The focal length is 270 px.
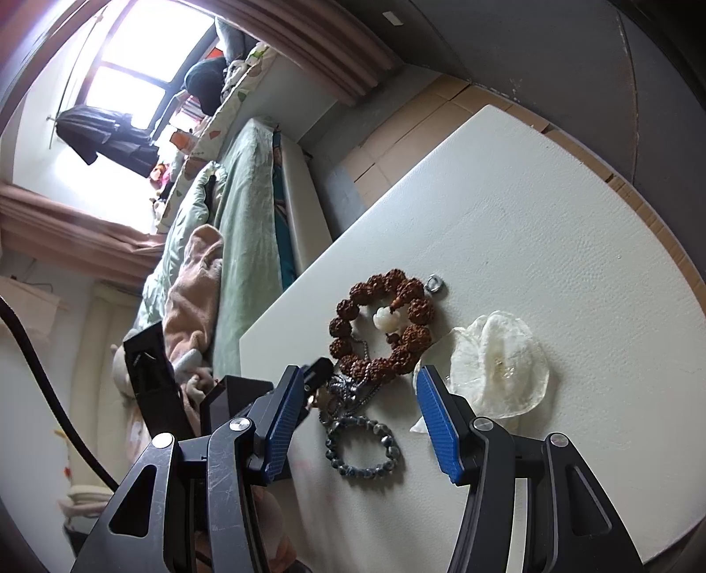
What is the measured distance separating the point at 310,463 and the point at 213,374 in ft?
1.003

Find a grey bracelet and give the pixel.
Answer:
[364,445]

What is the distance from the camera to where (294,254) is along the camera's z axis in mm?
683

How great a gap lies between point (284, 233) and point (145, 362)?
2.134ft

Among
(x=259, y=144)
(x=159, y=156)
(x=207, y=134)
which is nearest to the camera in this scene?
(x=259, y=144)

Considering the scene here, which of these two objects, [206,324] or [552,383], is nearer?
[552,383]

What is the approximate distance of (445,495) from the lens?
0.134m

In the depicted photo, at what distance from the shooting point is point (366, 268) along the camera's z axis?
0.237m

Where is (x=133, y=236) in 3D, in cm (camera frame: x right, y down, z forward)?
(-167.8, -50.1, 147.3)

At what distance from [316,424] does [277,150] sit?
1.209 m

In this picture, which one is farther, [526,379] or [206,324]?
[206,324]

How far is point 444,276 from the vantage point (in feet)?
0.599

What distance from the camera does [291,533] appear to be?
0.208m

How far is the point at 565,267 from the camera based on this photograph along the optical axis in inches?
4.81

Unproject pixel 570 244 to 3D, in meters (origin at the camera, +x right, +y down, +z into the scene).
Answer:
(0.125, -0.035, 0.121)

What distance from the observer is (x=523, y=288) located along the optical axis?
0.140 metres

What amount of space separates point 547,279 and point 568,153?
0.319 feet

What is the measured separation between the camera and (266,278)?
0.526m
